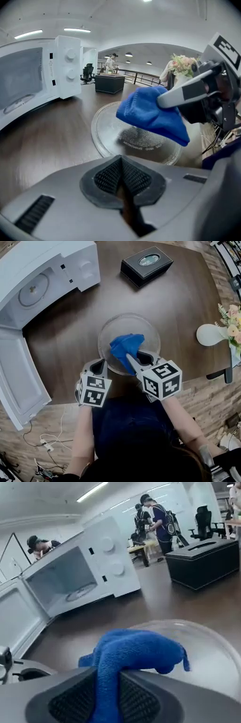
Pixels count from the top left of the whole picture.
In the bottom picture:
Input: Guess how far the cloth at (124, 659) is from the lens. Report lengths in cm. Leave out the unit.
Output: 9.3
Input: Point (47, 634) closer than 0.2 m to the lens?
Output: No
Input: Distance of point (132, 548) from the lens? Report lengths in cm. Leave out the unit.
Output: 231.8
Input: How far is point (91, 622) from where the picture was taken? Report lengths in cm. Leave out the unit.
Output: 36.8
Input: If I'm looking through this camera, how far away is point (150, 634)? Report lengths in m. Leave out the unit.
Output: 0.109
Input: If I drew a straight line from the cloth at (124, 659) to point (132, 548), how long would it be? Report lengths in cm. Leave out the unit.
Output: 252.2
